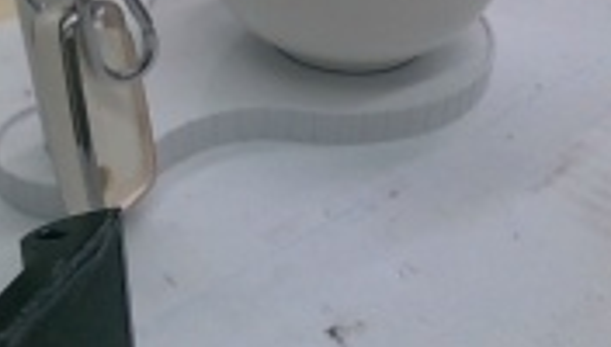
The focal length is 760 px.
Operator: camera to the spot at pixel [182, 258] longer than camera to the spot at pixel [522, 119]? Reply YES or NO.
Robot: NO
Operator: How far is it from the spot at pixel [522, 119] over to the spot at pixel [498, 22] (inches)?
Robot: 3.8
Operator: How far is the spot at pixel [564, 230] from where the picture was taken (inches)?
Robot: 11.2
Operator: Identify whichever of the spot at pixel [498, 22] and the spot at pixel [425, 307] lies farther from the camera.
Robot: spot at pixel [498, 22]
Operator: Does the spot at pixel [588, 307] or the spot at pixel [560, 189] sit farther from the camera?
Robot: spot at pixel [560, 189]
